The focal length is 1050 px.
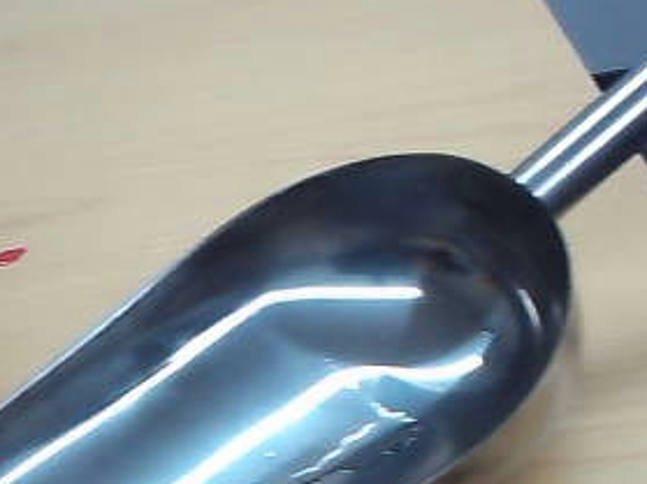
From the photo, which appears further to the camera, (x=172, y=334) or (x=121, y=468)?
(x=172, y=334)

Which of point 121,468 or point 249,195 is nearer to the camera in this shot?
point 121,468

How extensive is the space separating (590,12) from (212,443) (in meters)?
1.872

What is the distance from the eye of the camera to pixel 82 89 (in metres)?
0.526

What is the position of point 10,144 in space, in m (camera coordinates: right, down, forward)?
(-0.141, -0.043, 0.487)

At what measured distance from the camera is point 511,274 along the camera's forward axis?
0.273m

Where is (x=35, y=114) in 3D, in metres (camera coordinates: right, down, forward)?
(-0.136, -0.059, 0.510)

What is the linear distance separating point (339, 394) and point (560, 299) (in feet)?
0.223

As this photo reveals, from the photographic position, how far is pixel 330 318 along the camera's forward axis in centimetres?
29.8

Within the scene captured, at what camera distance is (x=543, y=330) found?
25.8 centimetres

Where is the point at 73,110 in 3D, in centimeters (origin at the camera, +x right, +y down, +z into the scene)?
(-11.8, -6.1, 50.9)

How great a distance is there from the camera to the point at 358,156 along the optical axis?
429 millimetres

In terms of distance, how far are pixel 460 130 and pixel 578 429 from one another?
0.590 ft

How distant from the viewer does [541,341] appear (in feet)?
0.839

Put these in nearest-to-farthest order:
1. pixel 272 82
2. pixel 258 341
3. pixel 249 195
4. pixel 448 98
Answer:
pixel 258 341
pixel 249 195
pixel 448 98
pixel 272 82

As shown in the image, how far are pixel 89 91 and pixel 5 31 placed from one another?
0.119 m

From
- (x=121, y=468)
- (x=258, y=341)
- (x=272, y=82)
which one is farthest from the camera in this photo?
(x=272, y=82)

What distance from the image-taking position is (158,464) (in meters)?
0.276

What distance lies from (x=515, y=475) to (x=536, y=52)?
0.861ft

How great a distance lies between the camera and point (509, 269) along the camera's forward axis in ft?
0.897

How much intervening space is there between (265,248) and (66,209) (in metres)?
0.148

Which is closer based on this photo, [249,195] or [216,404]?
[216,404]

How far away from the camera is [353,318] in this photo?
0.296 meters
